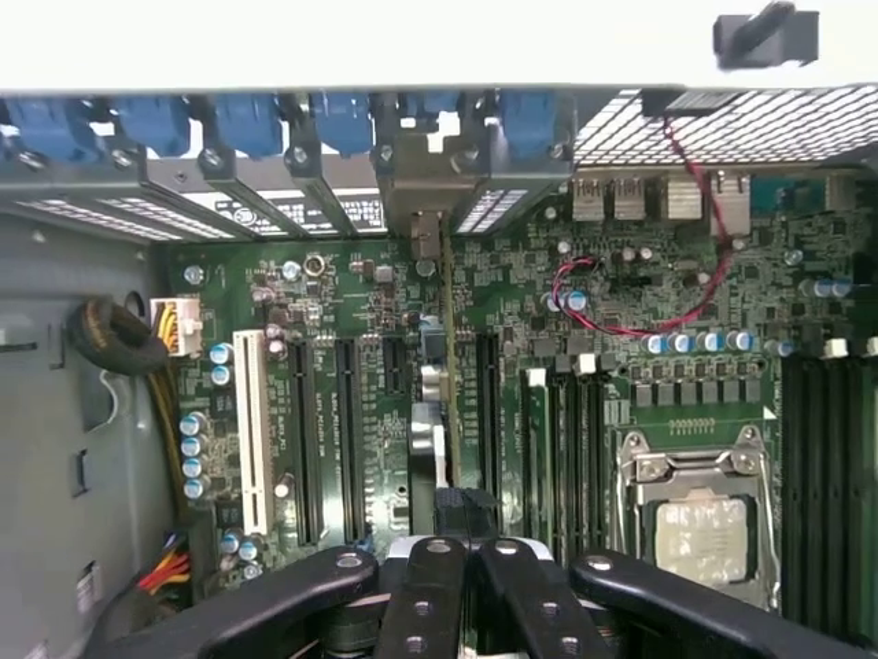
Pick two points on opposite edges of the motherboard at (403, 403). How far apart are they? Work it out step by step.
Real span ≈ 27.6 cm
Endpoints: (183, 410), (787, 391)
Apparent span = √((787 − 183)² + (410 − 391)²) = 604 px
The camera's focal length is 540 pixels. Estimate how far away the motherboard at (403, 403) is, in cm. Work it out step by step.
Depth = focal length × real span ÷ apparent span = 540 × 27.6 ÷ 604 = 24.7 cm
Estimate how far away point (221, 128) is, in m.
0.115
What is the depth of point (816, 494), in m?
0.253
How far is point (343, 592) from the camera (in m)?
0.093
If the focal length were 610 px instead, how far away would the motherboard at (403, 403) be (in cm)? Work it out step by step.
Depth = focal length × real span ÷ apparent span = 610 × 27.6 ÷ 604 = 27.9 cm
